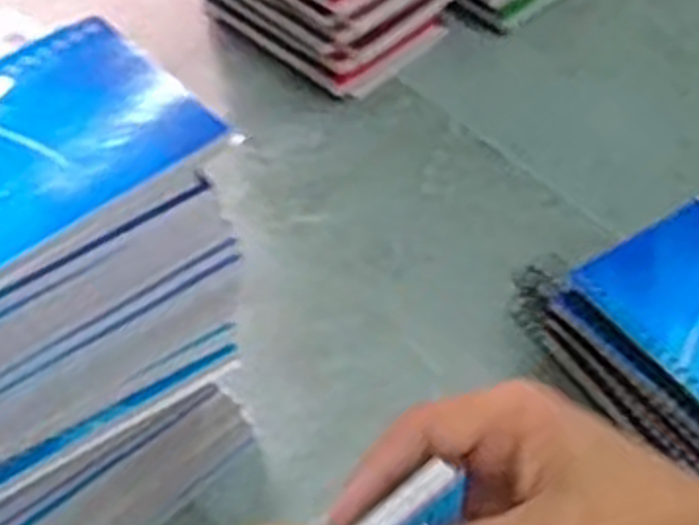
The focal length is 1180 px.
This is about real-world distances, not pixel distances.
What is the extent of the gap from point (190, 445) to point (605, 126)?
31.1cm

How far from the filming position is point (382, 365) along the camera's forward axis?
572 mm

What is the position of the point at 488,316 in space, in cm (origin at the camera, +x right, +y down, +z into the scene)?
(7.1, 2.7, 59.4)

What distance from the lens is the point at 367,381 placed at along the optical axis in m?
0.56

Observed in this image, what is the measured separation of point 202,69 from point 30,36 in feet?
1.05

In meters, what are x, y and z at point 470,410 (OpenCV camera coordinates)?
(0.039, 0.047, 0.372)

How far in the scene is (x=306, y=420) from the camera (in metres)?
0.54

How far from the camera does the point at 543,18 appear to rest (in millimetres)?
740

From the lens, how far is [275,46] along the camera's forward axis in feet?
2.37

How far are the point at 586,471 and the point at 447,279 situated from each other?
0.26m

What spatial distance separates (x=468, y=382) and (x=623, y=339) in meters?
0.09

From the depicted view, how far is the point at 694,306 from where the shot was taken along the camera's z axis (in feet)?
1.66

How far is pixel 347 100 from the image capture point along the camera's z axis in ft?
2.32

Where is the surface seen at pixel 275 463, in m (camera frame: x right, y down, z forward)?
(-0.034, 0.093, 0.541)

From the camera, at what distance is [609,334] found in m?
0.51

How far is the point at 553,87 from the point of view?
69.6cm

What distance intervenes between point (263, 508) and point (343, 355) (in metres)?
0.09
